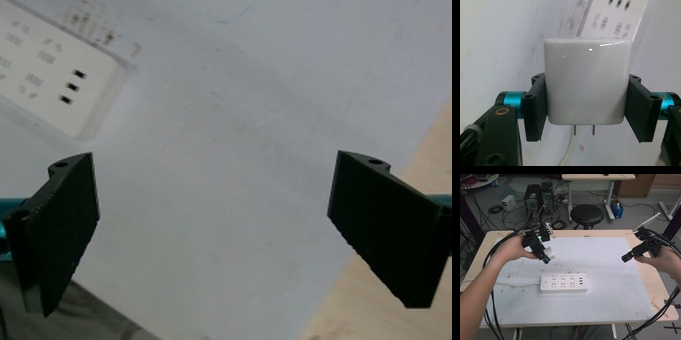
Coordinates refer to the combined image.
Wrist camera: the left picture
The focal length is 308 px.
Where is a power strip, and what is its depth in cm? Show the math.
Location: (17, 67)
Edge pixels: (0, 96), (41, 18)
Size in the image = sqrt((41 - 0)^2 + (96 - 18)^2) = 88 px
Physical size: about 8.8 cm
Distance = focal length * physical size / size in the image = 308 * 8.8 / 88 = 30.8 cm
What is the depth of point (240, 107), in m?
0.30
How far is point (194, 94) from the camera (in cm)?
30.7
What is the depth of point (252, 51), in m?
0.30
